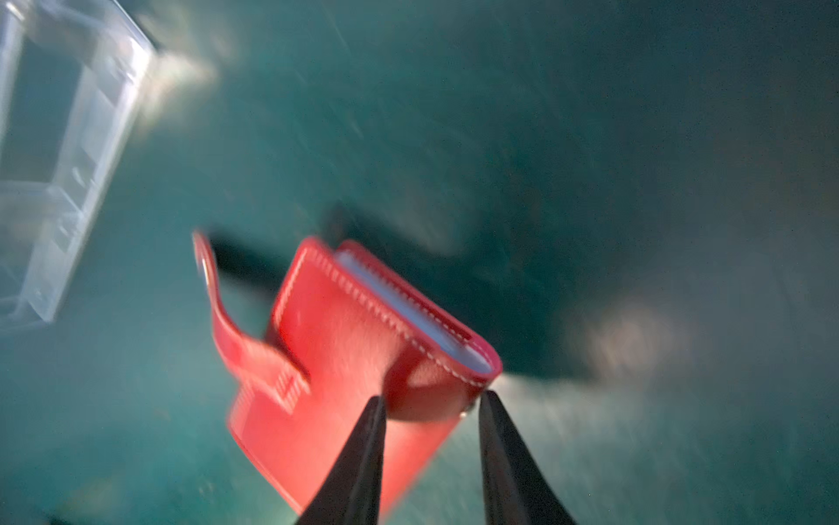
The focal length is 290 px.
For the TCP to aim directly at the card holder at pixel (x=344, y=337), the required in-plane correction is 3 centimetres to the left and 2 centimetres up.
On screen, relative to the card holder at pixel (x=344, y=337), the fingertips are lower.
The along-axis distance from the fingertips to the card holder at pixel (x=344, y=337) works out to 1 centimetre.
